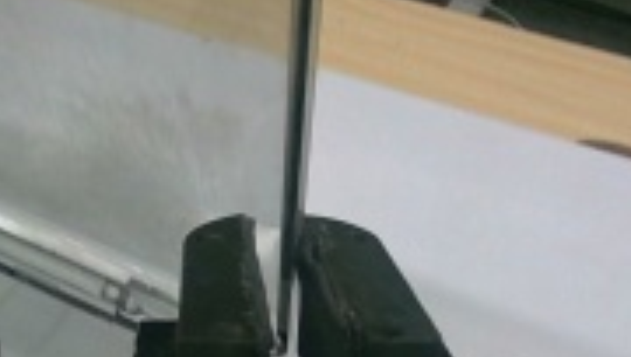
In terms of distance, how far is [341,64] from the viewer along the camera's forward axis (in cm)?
31.3

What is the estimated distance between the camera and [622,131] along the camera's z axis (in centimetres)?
29.9

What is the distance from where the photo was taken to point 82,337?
0.567ft

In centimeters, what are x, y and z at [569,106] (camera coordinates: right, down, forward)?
(9.4, -2.6, 30.6)

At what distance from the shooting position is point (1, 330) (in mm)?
173

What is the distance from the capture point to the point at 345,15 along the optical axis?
339 mm

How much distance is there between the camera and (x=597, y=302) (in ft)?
0.67

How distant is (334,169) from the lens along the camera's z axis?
0.760 ft

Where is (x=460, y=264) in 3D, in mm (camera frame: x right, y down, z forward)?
(38, 23, 210)

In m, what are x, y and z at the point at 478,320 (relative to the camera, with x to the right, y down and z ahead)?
(0.040, 0.036, 0.196)

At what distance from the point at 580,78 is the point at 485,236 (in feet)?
0.42

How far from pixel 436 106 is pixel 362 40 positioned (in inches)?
3.11

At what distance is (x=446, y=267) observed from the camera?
0.21 meters

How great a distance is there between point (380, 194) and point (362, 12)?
0.14 m

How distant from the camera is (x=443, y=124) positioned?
0.25 meters
